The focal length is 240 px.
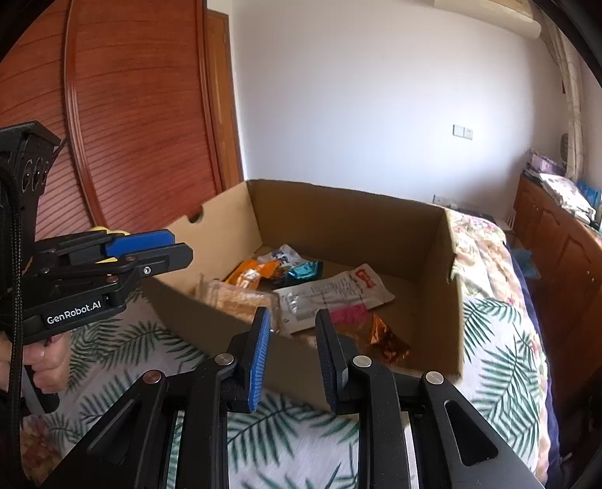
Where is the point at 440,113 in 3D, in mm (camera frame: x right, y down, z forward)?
(1051, -984, 1377)

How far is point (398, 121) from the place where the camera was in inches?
61.29

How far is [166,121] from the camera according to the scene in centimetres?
81.7

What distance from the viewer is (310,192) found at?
33.9 centimetres

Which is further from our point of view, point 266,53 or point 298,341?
point 266,53

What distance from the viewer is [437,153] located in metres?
1.555

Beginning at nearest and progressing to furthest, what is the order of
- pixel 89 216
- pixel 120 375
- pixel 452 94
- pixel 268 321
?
pixel 268 321
pixel 120 375
pixel 89 216
pixel 452 94

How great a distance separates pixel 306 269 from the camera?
0.329 m

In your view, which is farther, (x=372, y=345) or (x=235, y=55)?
(x=235, y=55)

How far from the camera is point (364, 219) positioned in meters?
0.322

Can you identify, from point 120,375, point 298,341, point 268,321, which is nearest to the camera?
point 268,321

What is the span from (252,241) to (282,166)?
1883 mm

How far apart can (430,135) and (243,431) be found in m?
1.973

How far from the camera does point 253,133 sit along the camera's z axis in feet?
6.775

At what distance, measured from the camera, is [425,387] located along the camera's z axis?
59 millimetres

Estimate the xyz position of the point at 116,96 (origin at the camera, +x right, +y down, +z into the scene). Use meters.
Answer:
(-0.665, -0.552, 0.553)

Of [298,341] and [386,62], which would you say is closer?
[298,341]

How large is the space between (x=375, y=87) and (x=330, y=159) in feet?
2.396

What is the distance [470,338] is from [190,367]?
346 mm

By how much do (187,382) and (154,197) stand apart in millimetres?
1017

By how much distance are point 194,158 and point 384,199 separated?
3.381 feet

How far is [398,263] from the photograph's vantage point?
0.329 meters

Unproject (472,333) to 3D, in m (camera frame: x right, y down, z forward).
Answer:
(0.227, 0.114, 0.240)
